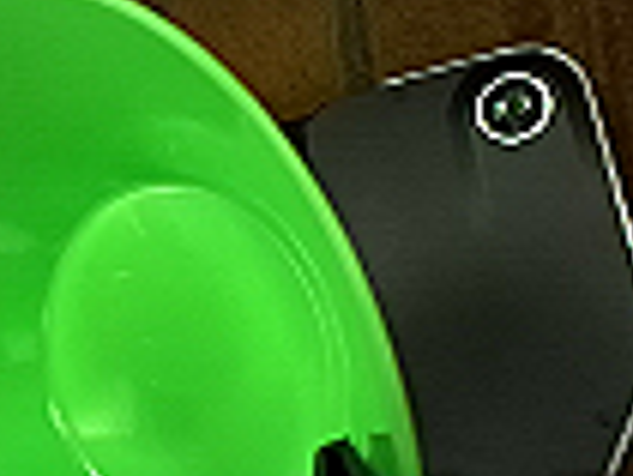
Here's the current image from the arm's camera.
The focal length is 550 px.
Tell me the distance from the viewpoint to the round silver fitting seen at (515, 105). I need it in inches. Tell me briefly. 16.2 in.
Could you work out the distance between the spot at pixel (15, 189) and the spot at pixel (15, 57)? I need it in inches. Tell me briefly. roughly 1.9 in
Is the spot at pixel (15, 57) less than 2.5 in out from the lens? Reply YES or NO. NO
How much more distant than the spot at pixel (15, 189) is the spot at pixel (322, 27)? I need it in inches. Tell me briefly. 23.7 in behind.
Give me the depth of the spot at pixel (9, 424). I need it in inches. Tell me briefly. Depth: 7.1 in.
